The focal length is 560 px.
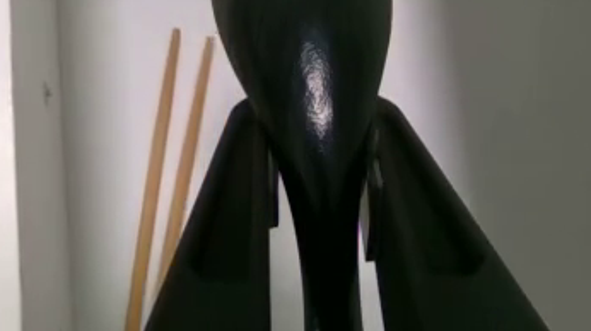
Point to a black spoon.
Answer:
[301,4]

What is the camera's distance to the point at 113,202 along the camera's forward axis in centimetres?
27.1

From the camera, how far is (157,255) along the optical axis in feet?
0.90

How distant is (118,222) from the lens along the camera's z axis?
10.64 inches

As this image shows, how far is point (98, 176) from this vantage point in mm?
270

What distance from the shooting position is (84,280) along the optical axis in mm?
265

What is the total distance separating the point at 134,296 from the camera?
0.881 feet

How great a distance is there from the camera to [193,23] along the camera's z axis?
28.6 cm
